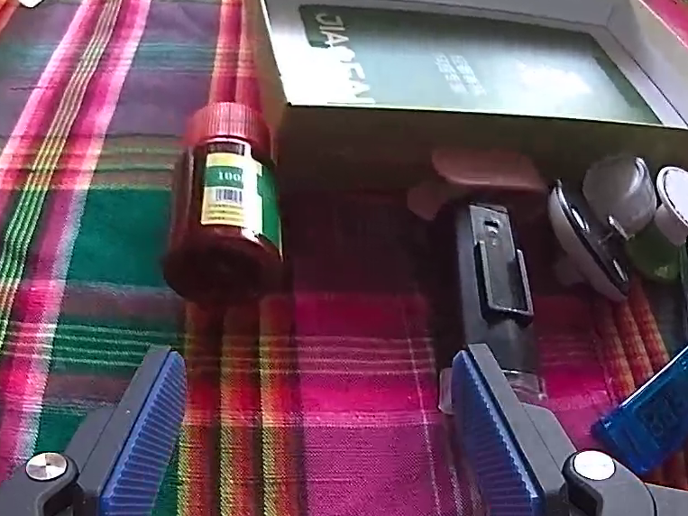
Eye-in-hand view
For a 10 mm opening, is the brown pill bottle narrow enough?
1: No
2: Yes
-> 1
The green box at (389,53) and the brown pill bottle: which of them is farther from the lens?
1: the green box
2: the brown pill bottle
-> 1
